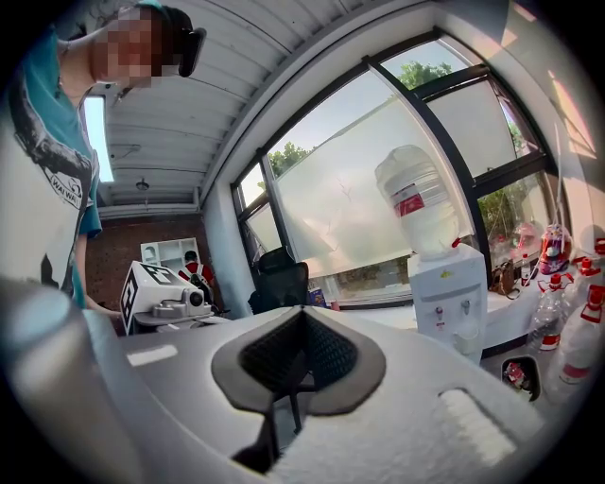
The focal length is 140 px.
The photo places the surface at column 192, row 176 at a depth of 2.09m.
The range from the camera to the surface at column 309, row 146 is 1.35m.
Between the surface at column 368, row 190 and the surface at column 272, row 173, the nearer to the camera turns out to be the surface at column 368, row 190.
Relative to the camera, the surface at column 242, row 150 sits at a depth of 1.67m.
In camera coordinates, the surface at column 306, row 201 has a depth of 1.47m.
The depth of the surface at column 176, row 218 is 2.38m.
